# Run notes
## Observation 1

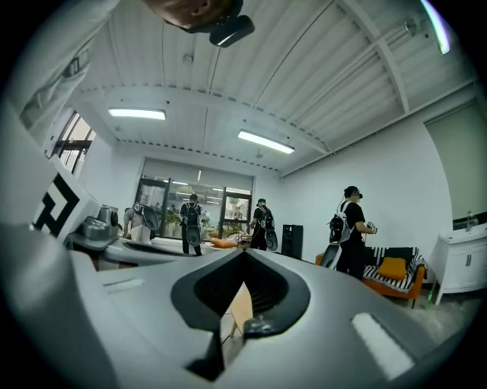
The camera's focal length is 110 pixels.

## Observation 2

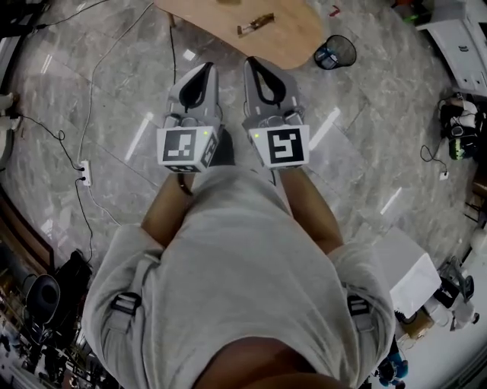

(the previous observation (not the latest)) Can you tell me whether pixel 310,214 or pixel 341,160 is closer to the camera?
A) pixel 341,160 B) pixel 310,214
A)
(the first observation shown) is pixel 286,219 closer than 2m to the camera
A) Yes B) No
B)
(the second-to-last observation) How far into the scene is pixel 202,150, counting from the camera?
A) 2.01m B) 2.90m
B)
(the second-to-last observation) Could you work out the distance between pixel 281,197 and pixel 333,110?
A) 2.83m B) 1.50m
A)
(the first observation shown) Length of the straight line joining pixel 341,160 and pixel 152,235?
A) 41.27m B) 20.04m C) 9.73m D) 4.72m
D)
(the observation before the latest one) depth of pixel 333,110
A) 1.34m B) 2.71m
A)
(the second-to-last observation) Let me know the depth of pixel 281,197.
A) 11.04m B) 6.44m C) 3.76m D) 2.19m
C)
